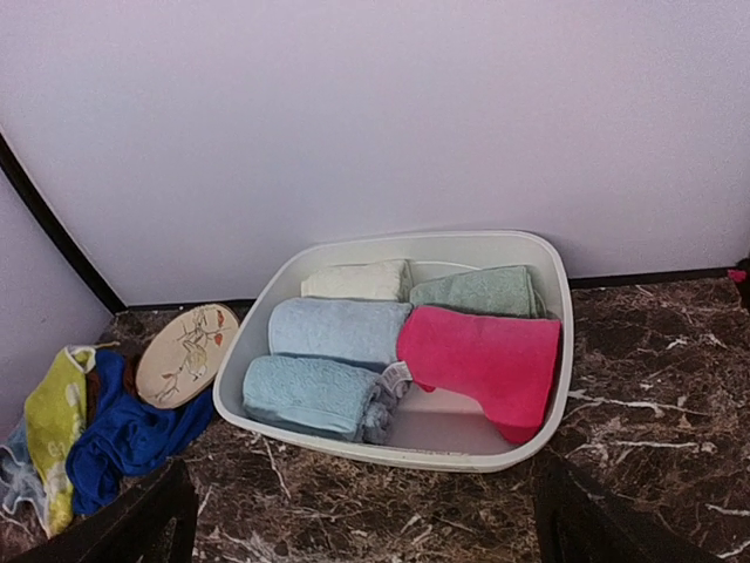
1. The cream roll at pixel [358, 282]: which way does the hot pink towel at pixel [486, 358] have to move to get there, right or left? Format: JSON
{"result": "left"}
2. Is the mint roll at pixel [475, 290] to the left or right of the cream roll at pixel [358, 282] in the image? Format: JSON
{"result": "right"}
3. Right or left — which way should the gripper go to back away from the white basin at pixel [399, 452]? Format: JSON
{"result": "left"}
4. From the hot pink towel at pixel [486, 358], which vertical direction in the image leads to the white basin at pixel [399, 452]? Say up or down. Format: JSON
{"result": "down"}
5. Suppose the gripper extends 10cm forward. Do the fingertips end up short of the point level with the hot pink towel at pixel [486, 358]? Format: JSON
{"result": true}
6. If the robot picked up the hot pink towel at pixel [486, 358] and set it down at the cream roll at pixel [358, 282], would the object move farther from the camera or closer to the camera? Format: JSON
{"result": "farther"}
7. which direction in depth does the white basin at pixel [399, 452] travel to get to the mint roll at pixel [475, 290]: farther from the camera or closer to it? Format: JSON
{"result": "farther"}
